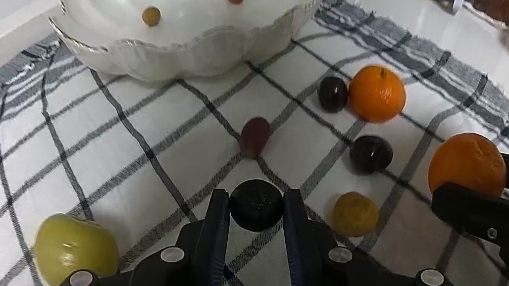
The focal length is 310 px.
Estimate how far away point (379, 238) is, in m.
0.164
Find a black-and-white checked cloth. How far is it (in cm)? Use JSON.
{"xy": [48, 135], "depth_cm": 22.2}
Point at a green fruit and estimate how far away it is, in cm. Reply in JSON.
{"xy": [67, 245], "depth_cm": 11.8}
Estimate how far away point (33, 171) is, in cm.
19.6
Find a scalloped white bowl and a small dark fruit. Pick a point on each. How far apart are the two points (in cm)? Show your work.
Scalloped white bowl: pixel (111, 48), depth ≈ 18.9 cm
Small dark fruit: pixel (370, 151), depth ≈ 18.6 cm
Difference across the image ≈ 18.7 cm
Depth difference = 18.9 − 18.6 = 0.3 cm
Straight-line distance = √(difference across the image² + depth difference²) = √(18.7² + 0.3²) = 18.7 cm
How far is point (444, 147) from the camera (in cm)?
13.0
